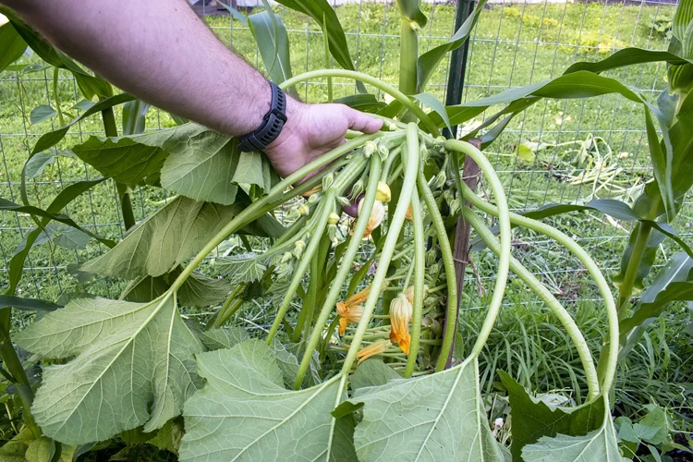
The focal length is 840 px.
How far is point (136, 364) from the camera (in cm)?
83.2
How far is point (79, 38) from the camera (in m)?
0.745
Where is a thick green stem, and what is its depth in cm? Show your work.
Pixel: (388, 241)
Edges: (346, 374), (416, 125)
Size in pixels = √((416 − 346)² + (374 − 125)²) = 259 px
True size ≈ 24.2 cm
Distance from the camera = focal length × true size ÷ size in pixels = 840 × 24.2 ÷ 259 = 78.5 cm
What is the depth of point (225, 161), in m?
0.885
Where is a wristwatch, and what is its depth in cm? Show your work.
Pixel: (267, 124)
Edges: (249, 151), (285, 94)
Size in pixels = √((285 − 249)² + (151 − 94)²) = 67 px
True size ≈ 7.0 cm
Distance from the camera = focal length × true size ÷ size in pixels = 840 × 7.0 ÷ 67 = 87.8 cm
